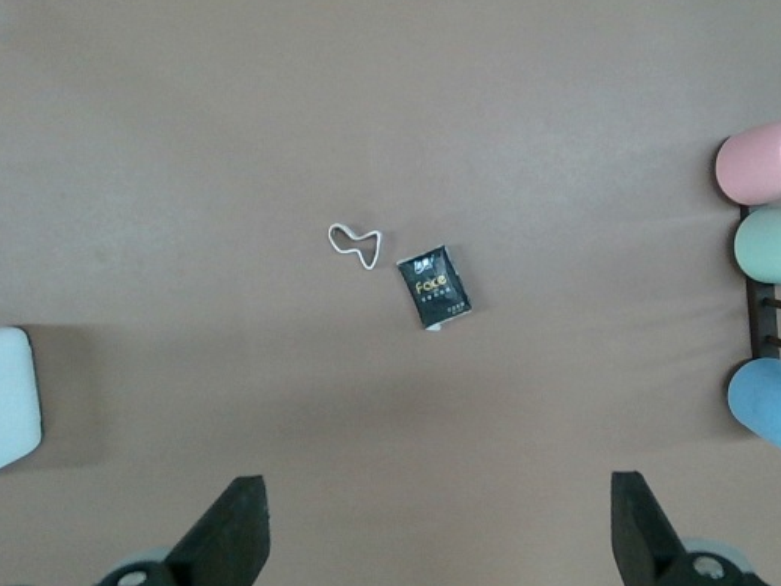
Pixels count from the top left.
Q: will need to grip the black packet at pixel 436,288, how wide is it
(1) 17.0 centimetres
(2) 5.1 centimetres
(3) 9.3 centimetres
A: 2
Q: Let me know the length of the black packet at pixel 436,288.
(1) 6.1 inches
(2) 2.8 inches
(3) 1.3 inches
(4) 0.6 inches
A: 2
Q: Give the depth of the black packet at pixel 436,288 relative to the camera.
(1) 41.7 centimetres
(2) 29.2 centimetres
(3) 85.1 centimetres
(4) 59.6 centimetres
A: 4
